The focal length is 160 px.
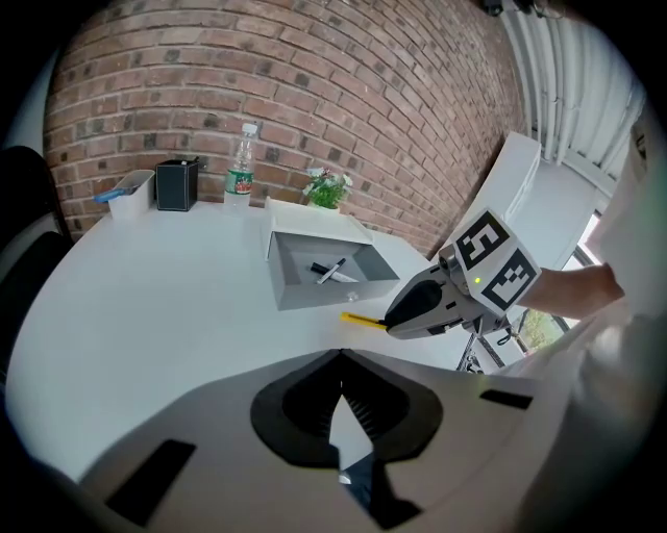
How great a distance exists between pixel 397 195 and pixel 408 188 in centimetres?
7.0

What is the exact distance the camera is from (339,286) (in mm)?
232

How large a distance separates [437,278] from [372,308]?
0.468ft

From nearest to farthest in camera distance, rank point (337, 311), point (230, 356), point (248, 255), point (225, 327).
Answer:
point (230, 356), point (225, 327), point (337, 311), point (248, 255)

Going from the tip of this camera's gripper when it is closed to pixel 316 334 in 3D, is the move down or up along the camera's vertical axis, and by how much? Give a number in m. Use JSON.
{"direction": "down", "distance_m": 0.040}

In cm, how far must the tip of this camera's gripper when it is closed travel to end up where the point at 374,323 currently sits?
11.5

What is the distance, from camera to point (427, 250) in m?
1.228

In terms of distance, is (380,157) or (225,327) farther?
(380,157)

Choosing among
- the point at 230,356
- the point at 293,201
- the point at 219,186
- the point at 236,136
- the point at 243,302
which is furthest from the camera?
the point at 293,201

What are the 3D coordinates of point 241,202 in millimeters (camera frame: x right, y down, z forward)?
(-243, -171, 348)

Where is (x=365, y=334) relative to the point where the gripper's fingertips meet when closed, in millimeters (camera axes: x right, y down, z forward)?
(39, 54, 135)

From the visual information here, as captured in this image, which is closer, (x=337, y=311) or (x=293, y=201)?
(x=337, y=311)

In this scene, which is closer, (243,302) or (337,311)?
(243,302)

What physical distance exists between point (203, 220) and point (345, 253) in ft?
1.195

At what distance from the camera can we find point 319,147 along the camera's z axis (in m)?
0.426

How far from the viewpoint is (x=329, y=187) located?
0.421m

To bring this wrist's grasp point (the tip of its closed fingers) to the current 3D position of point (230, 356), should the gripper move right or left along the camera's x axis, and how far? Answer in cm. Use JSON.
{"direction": "left", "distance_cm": 12.7}

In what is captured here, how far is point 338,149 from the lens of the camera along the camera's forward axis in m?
0.452

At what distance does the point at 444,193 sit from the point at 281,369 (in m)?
1.165

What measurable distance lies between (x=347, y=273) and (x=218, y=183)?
45.6 cm

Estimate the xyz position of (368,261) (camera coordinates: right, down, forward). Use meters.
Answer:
(0.078, -0.018, 0.378)

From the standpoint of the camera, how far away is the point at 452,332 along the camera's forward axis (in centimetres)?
34.1

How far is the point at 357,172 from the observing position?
54.0cm

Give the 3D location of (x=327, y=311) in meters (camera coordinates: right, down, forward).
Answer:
(-0.014, 0.070, 0.252)

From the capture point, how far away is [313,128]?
0.377 metres

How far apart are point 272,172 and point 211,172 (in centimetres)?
18.3

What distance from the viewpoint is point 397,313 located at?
8.66 inches
